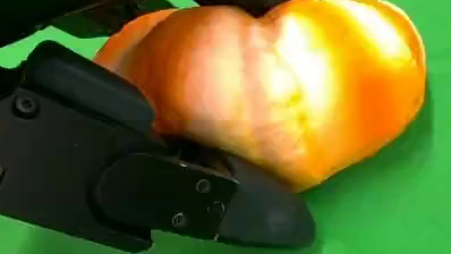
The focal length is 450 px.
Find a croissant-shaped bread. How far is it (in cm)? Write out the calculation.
Position in the image: (291, 89)
Edges: (257, 18), (273, 171)
Size in pixels = sqrt((273 - 257)^2 + (171 - 18)^2) = 154 px
True size: about 4.0 cm
Distance = focal length * true size / size in pixels = 450 * 4.0 / 154 = 11.7 cm
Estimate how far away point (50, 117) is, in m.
0.082
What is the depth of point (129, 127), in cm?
9.2
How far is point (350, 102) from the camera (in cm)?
11.7
